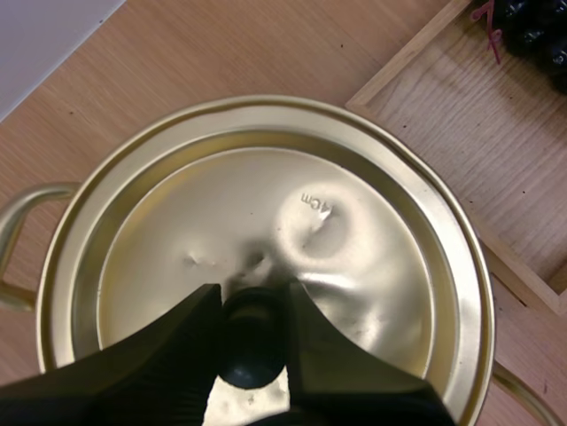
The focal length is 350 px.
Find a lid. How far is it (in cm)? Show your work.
Position in the image: (243, 188)
Edges: (62, 219), (486, 273)
Apparent size = √((486 − 62)² + (273 − 219)²) = 427 px
Physical size ≈ 16.0 cm
Depth = focal length × physical size / apparent size = 350 × 16.0 / 427 = 13.1 cm
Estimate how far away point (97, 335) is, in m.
0.137
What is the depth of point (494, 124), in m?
0.201
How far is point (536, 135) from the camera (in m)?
0.200
